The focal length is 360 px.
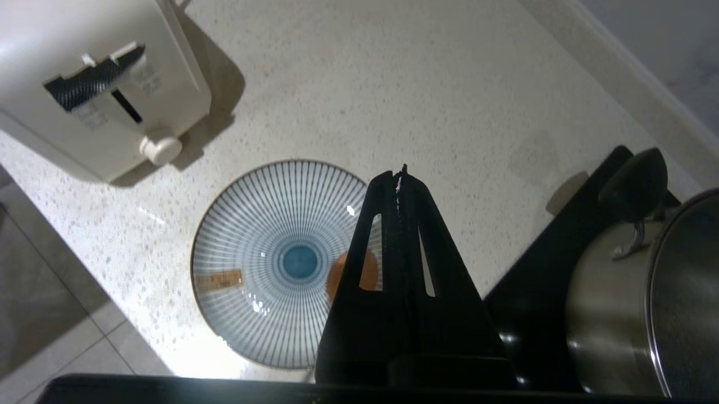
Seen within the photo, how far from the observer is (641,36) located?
15.71 inches

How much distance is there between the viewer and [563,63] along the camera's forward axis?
422 mm

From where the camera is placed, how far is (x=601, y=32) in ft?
1.366

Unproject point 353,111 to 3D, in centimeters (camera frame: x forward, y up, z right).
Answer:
(37.8, 9.5, -0.8)

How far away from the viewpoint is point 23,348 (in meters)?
0.953

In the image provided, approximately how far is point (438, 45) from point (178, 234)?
33.3 centimetres

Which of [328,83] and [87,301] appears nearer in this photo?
[328,83]

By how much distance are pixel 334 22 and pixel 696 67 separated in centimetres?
39.1

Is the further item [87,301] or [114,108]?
[87,301]

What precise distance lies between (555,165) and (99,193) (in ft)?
1.483

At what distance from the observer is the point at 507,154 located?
39.6 cm

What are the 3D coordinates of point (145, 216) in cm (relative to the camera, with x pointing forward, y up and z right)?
(31.7, -1.2, -18.9)

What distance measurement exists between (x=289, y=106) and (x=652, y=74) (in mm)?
414

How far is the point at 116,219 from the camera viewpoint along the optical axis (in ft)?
1.019

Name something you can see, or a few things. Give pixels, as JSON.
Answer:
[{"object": "egg", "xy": [337, 278]}]

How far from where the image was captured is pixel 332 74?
1.241 ft

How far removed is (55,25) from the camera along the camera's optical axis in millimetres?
184

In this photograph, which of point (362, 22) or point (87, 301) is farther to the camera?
point (87, 301)
